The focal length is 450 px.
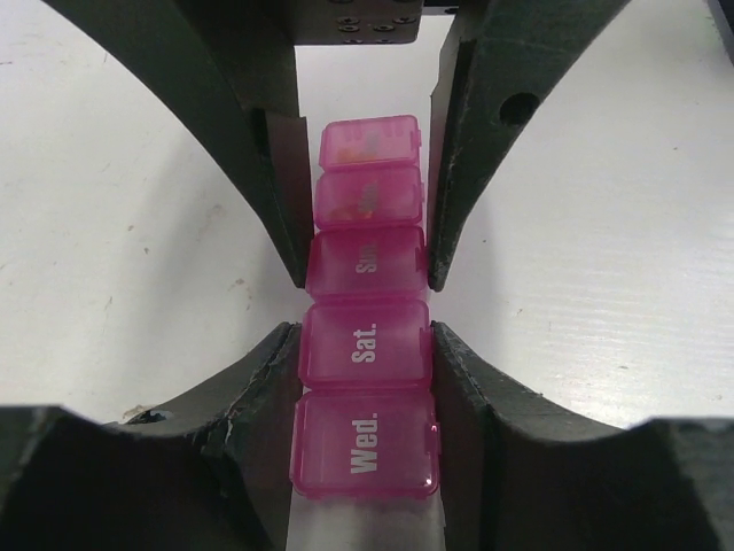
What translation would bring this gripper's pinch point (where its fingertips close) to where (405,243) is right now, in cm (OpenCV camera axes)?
(1.2, -3.0, 0.0)

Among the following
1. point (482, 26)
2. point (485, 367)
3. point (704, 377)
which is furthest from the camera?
point (704, 377)

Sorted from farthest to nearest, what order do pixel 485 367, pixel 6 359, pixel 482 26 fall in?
pixel 6 359 → pixel 485 367 → pixel 482 26

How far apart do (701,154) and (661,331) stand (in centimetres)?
9.1

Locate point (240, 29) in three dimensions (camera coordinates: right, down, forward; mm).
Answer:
(-26, -52, 92)

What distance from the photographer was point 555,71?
78 millimetres

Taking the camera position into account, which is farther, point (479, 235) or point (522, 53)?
point (479, 235)

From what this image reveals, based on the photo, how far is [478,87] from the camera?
0.273ft

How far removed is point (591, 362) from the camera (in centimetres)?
15.0

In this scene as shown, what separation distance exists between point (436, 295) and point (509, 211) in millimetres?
50

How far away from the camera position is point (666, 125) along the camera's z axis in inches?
7.91

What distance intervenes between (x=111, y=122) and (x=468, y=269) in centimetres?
20.4

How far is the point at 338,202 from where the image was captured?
0.526ft

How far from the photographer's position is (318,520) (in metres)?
0.13

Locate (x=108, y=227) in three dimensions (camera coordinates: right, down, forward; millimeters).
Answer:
(-116, -23, 200)

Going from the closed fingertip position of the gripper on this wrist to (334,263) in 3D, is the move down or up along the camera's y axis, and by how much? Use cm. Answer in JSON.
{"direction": "up", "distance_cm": 2.3}

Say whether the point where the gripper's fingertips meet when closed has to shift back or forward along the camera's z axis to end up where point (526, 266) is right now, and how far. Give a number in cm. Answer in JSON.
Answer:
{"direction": "forward", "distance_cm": 2.1}

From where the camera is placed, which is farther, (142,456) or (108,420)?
(108,420)

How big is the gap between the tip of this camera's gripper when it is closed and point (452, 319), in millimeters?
34

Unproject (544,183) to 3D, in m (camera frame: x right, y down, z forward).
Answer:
(0.075, -0.041, 0.191)

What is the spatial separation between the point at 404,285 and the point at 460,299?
0.112 ft

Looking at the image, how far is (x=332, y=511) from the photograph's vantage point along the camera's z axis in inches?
5.31

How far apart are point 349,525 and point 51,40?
33.6 centimetres

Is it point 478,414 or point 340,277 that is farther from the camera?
point 340,277

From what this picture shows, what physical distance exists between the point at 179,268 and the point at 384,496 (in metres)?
0.12

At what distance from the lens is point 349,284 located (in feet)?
0.47

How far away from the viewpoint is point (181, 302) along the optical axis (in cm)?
17.7
